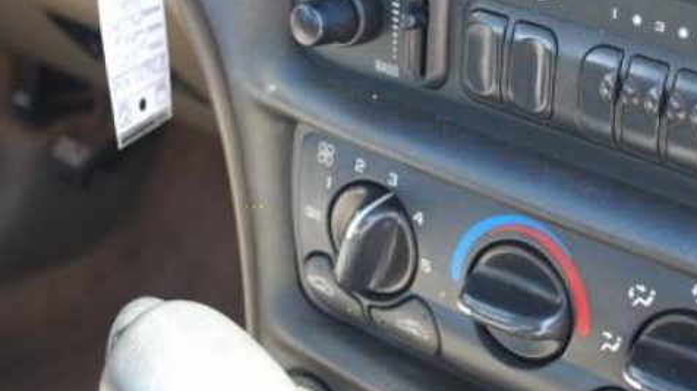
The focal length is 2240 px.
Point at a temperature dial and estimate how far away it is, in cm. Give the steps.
Position in the image: (519, 300)
Edge pixels: (482, 252), (558, 353)
Apparent size = sqrt((558 - 482)^2 + (353 - 252)^2) = 126 px
Real size ≈ 3.8 cm
Depth = focal length * real size / apparent size = 2240 * 3.8 / 126 = 67.6 cm
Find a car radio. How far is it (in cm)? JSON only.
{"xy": [611, 8], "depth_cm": 62.4}
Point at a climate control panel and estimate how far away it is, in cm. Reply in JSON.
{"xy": [571, 325], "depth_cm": 66.6}
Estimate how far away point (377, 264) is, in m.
0.704
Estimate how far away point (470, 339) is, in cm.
69.8
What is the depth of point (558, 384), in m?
0.678
